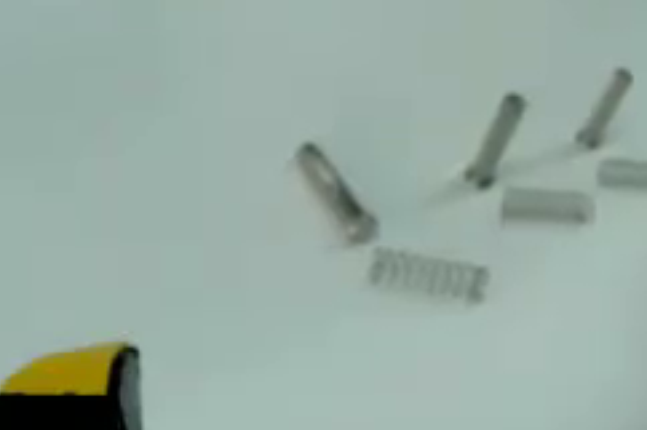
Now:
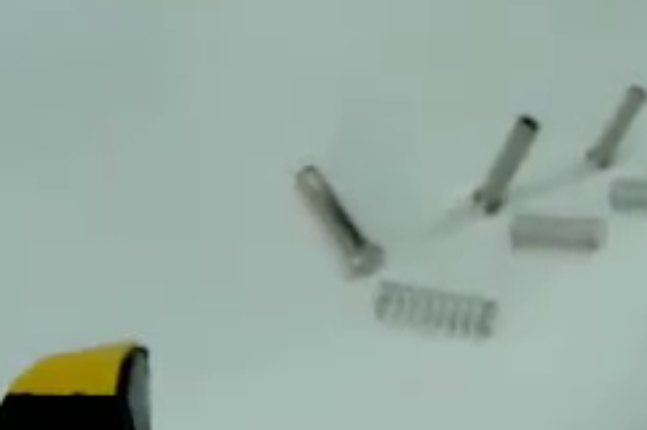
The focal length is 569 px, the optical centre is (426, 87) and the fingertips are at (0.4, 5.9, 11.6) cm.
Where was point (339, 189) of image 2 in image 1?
[336, 164]
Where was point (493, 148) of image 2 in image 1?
[483, 127]
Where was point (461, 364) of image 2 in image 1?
[452, 333]
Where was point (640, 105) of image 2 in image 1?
[626, 87]
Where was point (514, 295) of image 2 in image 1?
[505, 264]
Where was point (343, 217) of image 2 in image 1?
[340, 189]
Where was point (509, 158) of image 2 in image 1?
[498, 136]
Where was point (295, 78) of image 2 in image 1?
[293, 65]
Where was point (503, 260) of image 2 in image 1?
[494, 231]
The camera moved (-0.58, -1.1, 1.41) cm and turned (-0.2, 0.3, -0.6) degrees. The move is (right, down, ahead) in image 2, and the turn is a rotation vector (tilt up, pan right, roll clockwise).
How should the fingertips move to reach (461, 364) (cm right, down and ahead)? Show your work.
In image 1: (452, 333)
Lens distortion: too large to triangulate
Depth by eye ≈ 21.4 cm
Right of the camera ≈ 1.4 cm
Down from the camera ≈ 11.4 cm
From the fingertips = (right, down, depth) − fingertips = (1.4, 11.4, 21.4) − (0.4, 5.9, 11.6) = (1.0, 5.5, 9.8) cm
Is that point where the fingertips would close? no
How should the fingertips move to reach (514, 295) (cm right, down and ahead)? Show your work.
In image 1: (505, 264)
Lens distortion: too large to triangulate
Depth by eye ≈ 25.1 cm
Right of the camera ≈ 4.1 cm
Down from the camera ≈ 9.7 cm
From the fingertips = (right, down, depth) − fingertips = (4.1, 9.7, 25.1) − (0.4, 5.9, 11.6) = (3.7, 3.8, 13.5) cm
Is that point where the fingertips would close? no
